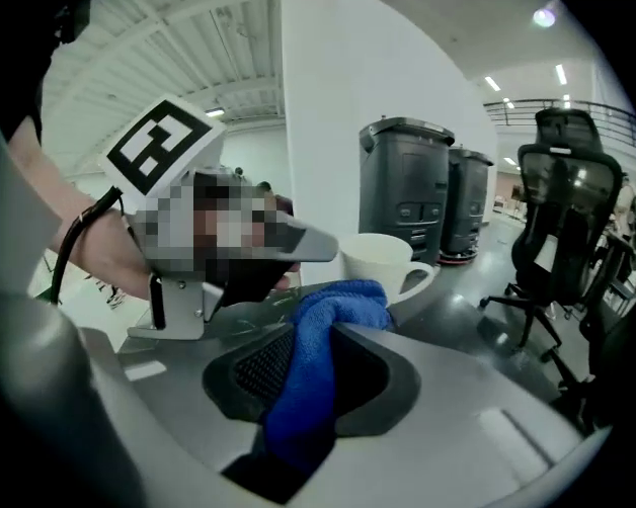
Which one is deeper in the image, the bunched blue microfibre cloth at (337, 307) or the white ceramic mug at (383, 264)?
I think the white ceramic mug.

distance from the white ceramic mug at (383, 264) to the spot at pixel (193, 220)?
~135 mm

how far the spot at pixel (354, 118) from the bunched blue microfibre cloth at (337, 307)
approx 593 mm

Please tell me the depth of the spot at pixel (421, 192) as seen from the camera.
Approximately 709 mm.

Any idea how far the spot at pixel (380, 113) is from the spot at pixel (345, 234)?
It comes to 787 mm.

